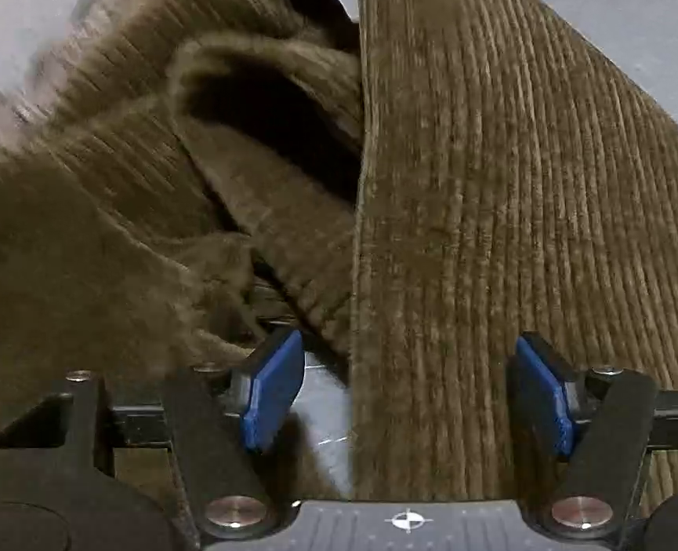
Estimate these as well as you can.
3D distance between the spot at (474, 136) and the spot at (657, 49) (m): 0.390
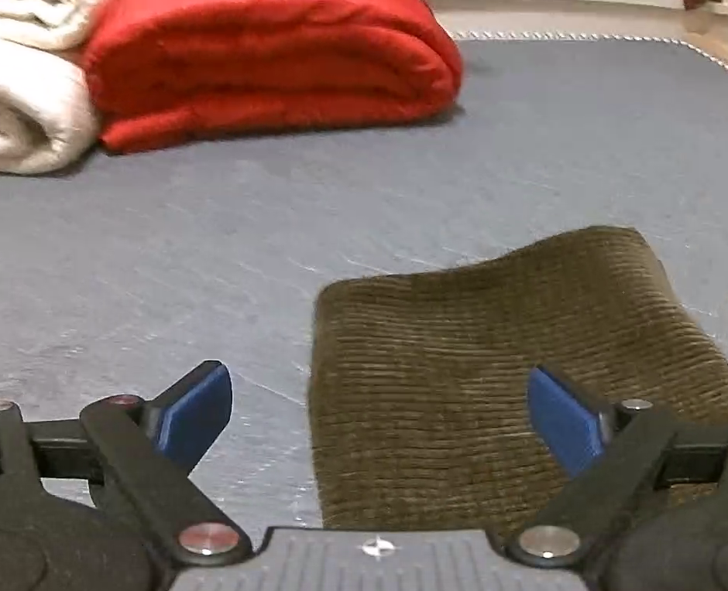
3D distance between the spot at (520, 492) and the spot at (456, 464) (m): 0.039
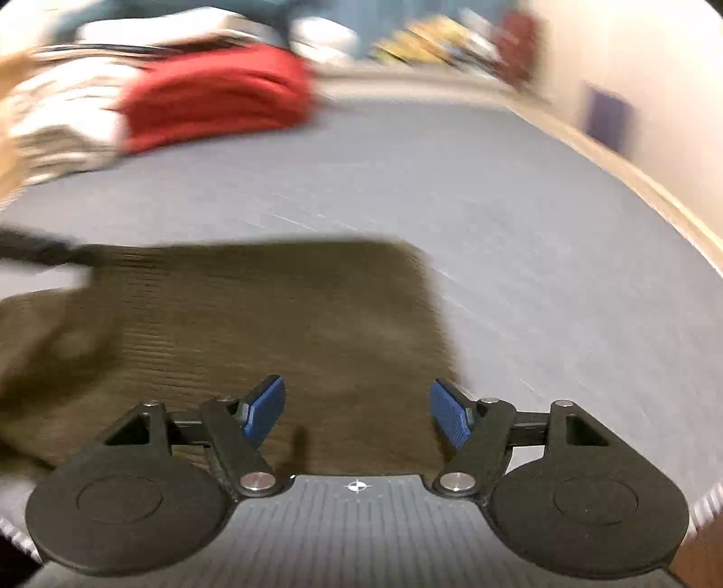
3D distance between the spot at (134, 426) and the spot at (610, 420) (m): 0.320
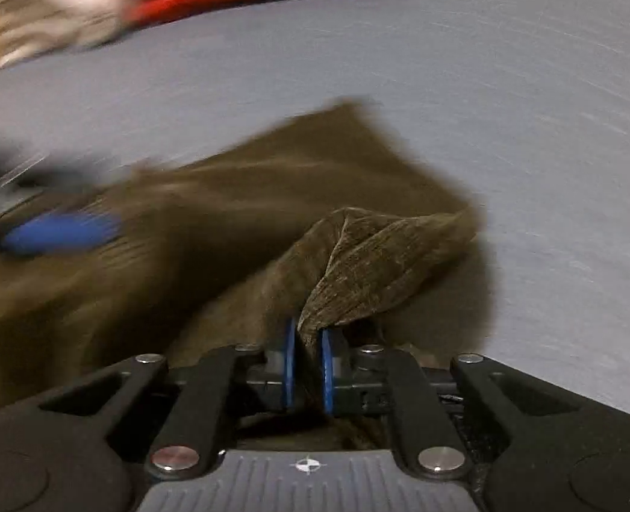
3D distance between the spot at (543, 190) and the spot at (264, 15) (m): 0.551
